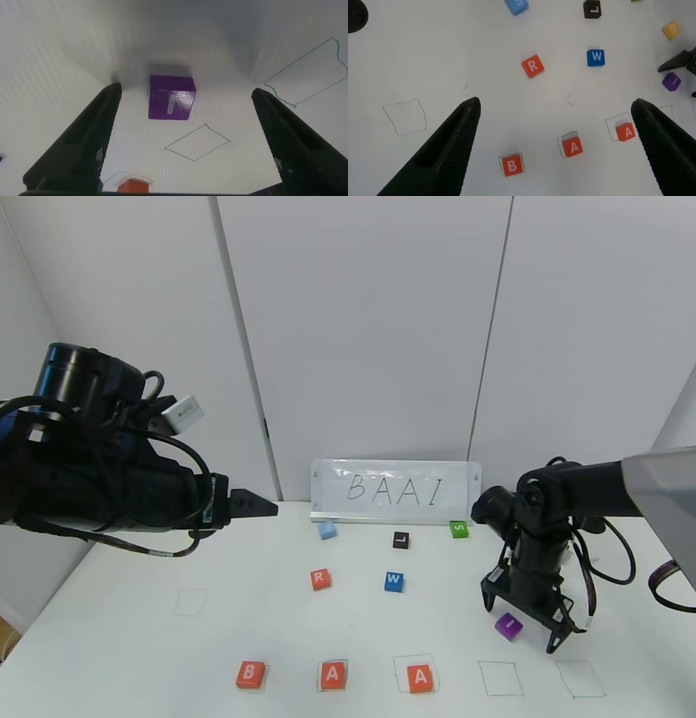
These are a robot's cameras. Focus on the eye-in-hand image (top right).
Input: Teleop here, how wide is the yellow block located at (671,29) so I can set the jaws?
A) 3.7 cm B) 7.5 cm
Output: A)
Input: What is the distance between the camera and the yellow block located at (671,29)?
A) 84.2 cm B) 11.6 cm C) 22.5 cm D) 43.5 cm
Output: D)
